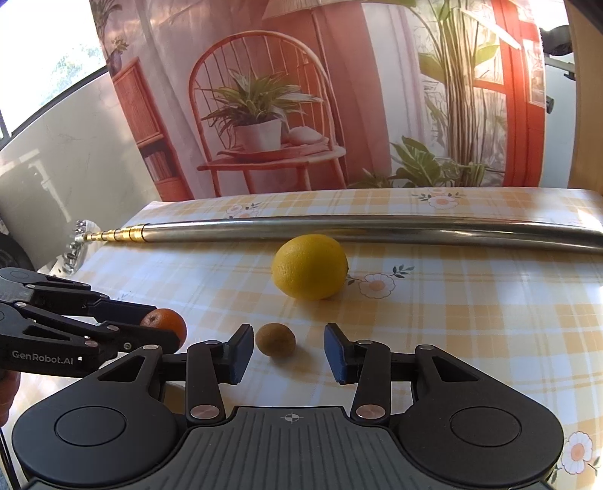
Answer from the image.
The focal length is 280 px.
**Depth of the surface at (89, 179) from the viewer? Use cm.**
101.3 cm

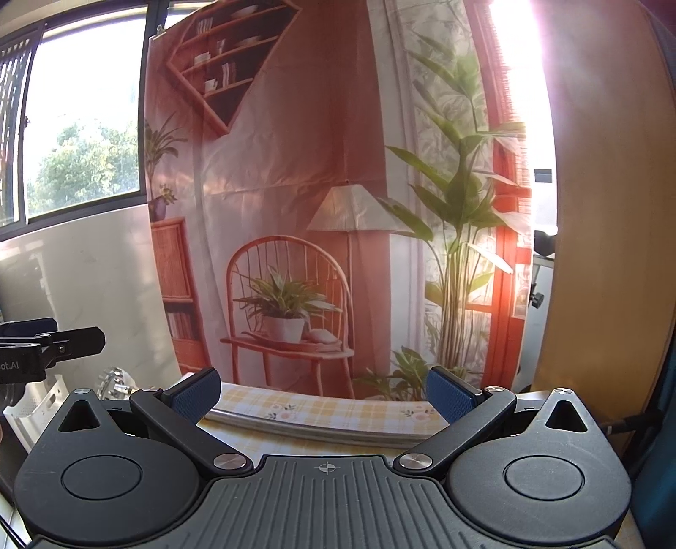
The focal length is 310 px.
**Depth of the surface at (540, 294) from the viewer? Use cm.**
86.9 cm

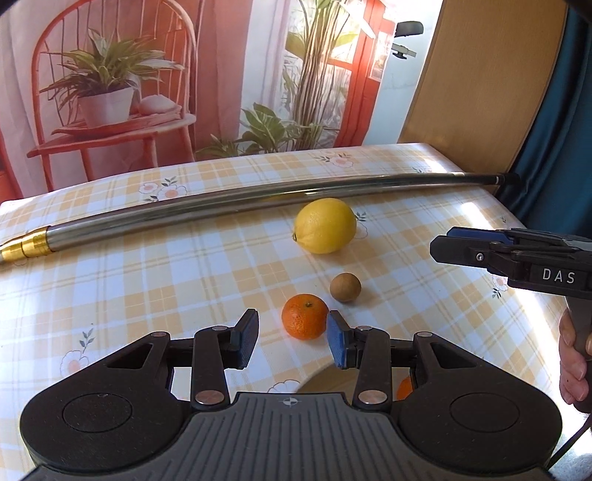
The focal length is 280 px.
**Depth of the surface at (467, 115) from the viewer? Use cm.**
50.8 cm

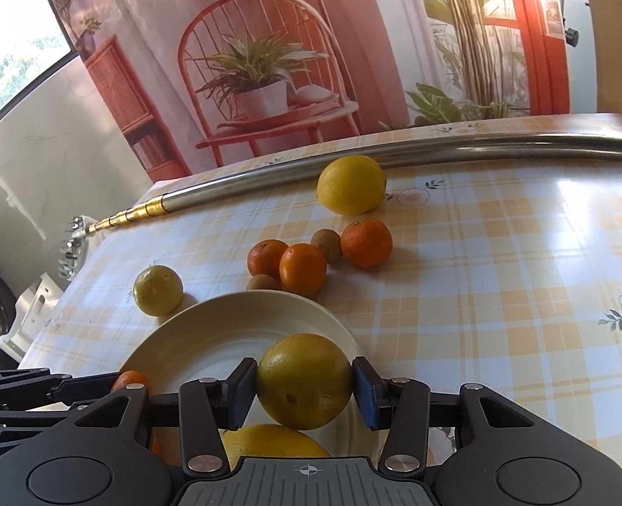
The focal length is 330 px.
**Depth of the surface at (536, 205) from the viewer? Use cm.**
23.7 cm

